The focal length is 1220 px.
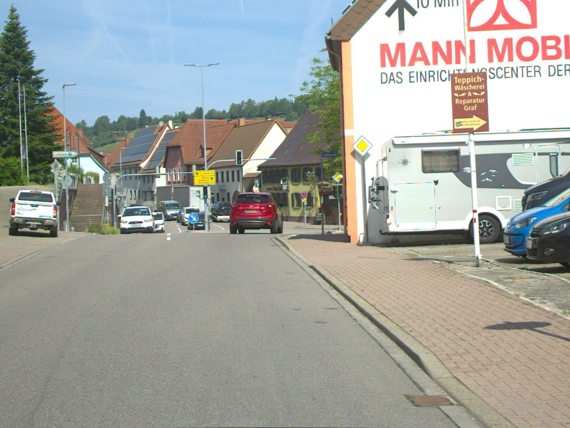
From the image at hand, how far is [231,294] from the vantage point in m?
18.7

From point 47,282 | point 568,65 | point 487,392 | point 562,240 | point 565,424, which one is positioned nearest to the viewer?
point 565,424

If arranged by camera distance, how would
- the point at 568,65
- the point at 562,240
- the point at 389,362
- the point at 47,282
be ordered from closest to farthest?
the point at 389,362, the point at 562,240, the point at 47,282, the point at 568,65

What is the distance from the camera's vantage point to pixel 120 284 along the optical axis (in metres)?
19.9

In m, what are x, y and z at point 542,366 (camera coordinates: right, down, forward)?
(2.15, 1.26, 10.22)

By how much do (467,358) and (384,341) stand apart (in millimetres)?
1974

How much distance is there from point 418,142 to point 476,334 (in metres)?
18.8

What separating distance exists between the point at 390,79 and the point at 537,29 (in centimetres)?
425

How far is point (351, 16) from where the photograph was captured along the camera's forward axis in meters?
33.5

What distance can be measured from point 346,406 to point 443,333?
3854 millimetres

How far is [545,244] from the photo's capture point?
749 inches

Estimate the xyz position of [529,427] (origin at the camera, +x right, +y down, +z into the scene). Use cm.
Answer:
(161, 139, 804)

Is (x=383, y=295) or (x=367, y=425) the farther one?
(x=383, y=295)

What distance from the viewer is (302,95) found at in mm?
58836

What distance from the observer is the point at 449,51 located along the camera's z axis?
33.6 metres

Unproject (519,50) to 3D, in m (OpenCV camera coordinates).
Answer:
(6.31, -4.37, 32.94)

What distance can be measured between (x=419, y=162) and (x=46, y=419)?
23189 millimetres

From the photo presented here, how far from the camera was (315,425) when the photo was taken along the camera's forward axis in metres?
8.18

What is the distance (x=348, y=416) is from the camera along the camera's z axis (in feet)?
28.3

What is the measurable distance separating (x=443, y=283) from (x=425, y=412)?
29.5ft

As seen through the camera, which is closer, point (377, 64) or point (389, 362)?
point (389, 362)

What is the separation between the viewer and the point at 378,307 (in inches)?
615

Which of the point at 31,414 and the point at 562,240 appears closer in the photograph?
the point at 31,414
